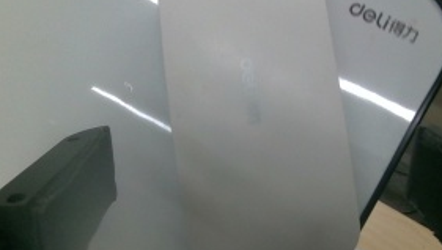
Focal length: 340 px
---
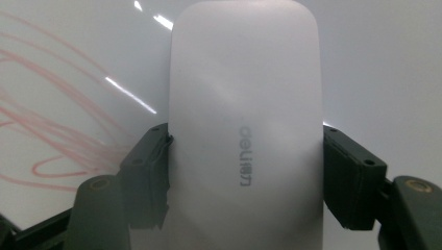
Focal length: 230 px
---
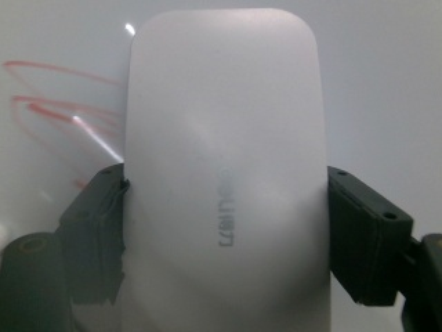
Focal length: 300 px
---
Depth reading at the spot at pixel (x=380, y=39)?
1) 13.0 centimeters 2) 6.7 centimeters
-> 1
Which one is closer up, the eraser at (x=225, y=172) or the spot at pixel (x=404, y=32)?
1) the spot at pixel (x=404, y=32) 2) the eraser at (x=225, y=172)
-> 2
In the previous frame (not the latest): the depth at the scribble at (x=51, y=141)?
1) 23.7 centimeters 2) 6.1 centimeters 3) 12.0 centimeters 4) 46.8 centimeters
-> 3
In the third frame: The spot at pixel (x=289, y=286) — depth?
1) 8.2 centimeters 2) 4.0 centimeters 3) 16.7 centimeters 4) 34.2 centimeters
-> 1
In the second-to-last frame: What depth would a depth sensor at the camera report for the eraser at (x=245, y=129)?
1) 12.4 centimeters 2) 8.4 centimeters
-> 2
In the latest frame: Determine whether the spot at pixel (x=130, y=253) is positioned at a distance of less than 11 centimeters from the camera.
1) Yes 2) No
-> 1
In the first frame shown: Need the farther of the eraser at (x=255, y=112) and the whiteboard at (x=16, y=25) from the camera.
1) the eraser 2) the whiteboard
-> 2
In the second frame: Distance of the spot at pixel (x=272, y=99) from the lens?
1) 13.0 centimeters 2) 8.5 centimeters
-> 2
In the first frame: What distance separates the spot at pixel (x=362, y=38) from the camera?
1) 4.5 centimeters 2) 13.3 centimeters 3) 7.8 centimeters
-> 2
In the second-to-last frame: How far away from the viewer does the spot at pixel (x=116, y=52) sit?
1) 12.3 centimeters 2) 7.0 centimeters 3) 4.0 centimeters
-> 1
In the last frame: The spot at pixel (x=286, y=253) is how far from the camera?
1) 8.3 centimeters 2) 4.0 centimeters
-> 1
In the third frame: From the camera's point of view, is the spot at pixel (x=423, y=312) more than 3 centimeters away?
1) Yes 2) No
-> 1
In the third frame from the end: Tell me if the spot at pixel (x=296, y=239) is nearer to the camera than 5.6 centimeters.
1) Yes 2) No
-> 2
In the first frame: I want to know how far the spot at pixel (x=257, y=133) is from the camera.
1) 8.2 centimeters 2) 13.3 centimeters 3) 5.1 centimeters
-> 2
